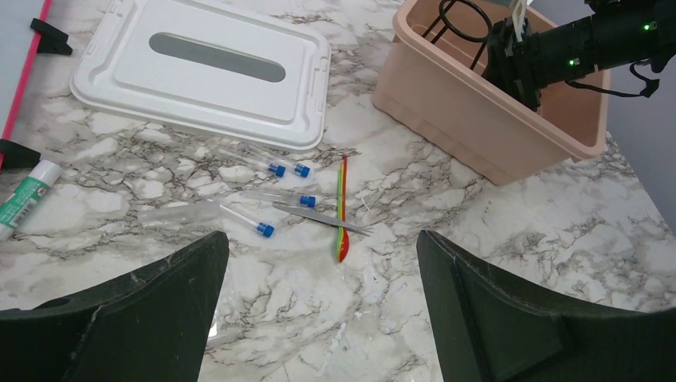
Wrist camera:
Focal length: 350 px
Is there more horizontal room between the white lid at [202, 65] and the right edge of the photo than between it and the left edge? Return JSON.
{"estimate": "yes"}
Would shoving the white lid leftward bring it closer to the middle of the picture? Return JSON.
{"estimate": "no"}
